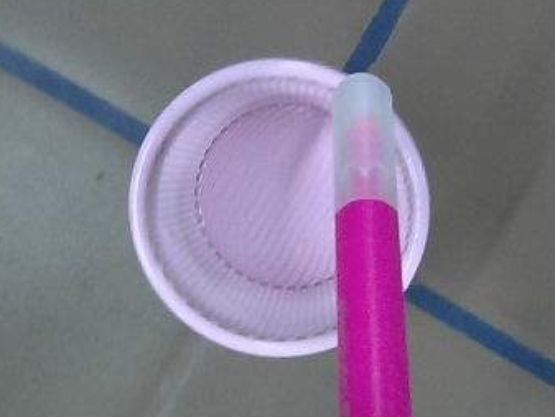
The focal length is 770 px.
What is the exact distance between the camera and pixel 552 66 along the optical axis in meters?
0.321

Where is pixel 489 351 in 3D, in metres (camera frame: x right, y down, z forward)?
(0.094, 0.063, 0.329)

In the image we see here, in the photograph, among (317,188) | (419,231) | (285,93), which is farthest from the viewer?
(317,188)

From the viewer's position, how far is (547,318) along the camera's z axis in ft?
1.075

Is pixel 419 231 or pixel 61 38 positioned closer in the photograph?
pixel 419 231

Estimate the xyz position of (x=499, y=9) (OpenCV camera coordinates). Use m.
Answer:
(0.092, -0.083, 0.321)

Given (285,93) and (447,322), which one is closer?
(285,93)

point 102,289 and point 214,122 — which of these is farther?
point 102,289

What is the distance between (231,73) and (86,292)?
5.80 inches

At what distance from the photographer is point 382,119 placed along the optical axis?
0.637 ft

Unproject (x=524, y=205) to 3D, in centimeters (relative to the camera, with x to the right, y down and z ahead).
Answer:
(10.6, -0.2, 32.5)

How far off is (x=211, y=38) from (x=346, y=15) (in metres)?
0.057

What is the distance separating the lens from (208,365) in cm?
33.5

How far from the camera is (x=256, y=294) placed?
29.1 cm

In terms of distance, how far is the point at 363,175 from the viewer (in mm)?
183

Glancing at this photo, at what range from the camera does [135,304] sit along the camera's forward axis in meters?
0.334

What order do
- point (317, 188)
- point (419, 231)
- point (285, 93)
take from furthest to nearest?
1. point (317, 188)
2. point (285, 93)
3. point (419, 231)

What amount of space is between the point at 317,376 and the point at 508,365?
85 millimetres

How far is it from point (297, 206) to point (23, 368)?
0.139 metres

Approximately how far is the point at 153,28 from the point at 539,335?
0.210 m

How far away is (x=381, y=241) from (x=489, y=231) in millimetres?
167

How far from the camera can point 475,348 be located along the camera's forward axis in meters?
0.330

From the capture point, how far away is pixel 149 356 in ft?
1.101
